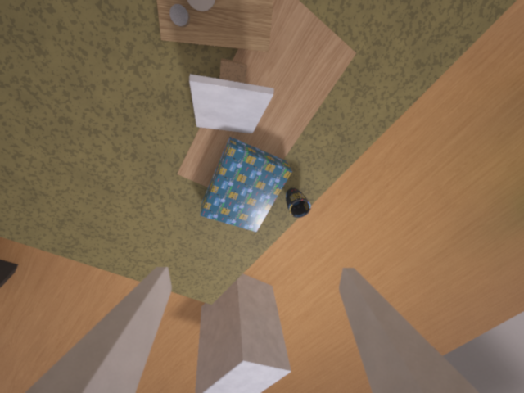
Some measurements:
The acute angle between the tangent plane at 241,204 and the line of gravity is 90 degrees.
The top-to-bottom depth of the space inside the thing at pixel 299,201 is 77mm.
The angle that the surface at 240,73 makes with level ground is 0 degrees.
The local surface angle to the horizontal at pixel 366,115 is 0 degrees.
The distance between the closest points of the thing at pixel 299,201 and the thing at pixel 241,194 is 38mm.
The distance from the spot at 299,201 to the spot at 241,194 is 179mm.
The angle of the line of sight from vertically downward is 33 degrees.
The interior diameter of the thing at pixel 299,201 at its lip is 51mm.
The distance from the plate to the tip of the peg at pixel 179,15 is 28mm.
